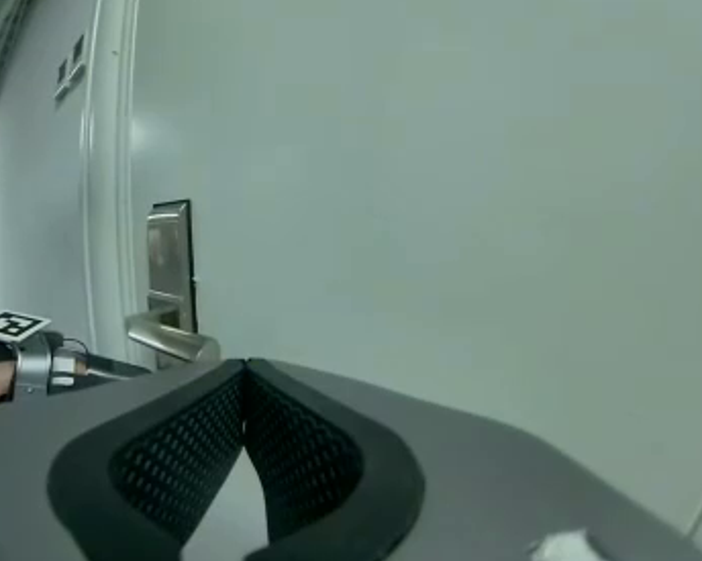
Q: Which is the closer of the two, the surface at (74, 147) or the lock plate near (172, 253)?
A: I'd say the lock plate near (172, 253).
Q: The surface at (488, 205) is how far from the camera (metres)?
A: Its depth is about 0.172 m.
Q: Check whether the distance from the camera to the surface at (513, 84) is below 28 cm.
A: Yes
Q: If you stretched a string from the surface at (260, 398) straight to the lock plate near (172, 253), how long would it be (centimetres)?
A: My estimate is 24.5 cm.
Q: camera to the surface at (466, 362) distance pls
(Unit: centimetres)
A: 19.3 cm or so.
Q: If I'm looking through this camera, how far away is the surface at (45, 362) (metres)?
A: Approximately 0.182 m.
